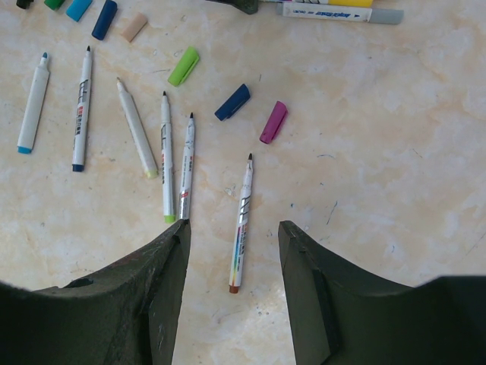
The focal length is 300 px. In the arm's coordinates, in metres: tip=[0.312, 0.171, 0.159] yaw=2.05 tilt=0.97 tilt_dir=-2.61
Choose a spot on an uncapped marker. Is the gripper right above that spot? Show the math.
Uncapped marker: at (241, 220)
Spot straight below the gripper: (246, 220)
Gap right in the picture ≈ -0.005 m
Gap up in the picture ≈ -0.001 m
Picture right, in the arm's axes = (cos(yaw), sin(yaw)) = (cos(2.05), sin(2.05)) = (-0.461, 0.887)
Picture up, in the arm's axes = (-sin(yaw), cos(yaw)) = (-0.887, -0.461)
Move = gap right * picture right + gap up * picture up = -0.005 * (-0.461, 0.887) + (-0.001) * (-0.887, -0.461) = (0.003, -0.004) m
Goal = tip + move = (0.312, 0.171) + (0.003, -0.004) = (0.315, 0.167) m
Length of the move = sqrt(0.003^2 + (-0.004)^2) = 0.005 m
Lined up (within 0.02 m)? 0.005 < 0.02, so yes
